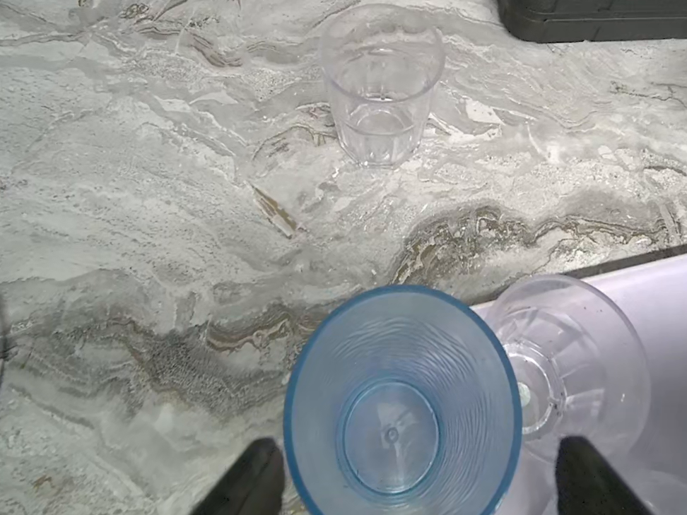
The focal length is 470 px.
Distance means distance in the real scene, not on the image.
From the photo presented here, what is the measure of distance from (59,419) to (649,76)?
1.667 ft

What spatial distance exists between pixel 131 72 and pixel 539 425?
0.40 m

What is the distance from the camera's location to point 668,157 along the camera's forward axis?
0.35m

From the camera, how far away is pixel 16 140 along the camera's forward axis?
395mm

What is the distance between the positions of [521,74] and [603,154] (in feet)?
0.33

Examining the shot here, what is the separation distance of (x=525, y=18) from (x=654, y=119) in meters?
0.14

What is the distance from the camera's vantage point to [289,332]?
0.33 metres

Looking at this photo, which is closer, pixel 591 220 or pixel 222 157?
pixel 591 220

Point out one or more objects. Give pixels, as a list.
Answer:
- upright blue glass (400,421)
- clear glass (562,356)

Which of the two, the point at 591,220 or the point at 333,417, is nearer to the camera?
the point at 333,417

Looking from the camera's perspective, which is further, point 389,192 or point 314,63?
point 314,63

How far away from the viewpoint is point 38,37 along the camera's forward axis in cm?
43.4

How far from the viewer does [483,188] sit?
0.36 meters

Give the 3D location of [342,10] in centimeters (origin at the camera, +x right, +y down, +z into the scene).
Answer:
(0.0, -22.0, 43.4)

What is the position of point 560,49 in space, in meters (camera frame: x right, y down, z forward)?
(0.204, -0.184, 0.403)

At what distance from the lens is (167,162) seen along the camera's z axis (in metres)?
0.38

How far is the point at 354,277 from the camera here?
0.34 m

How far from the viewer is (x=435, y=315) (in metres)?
0.19
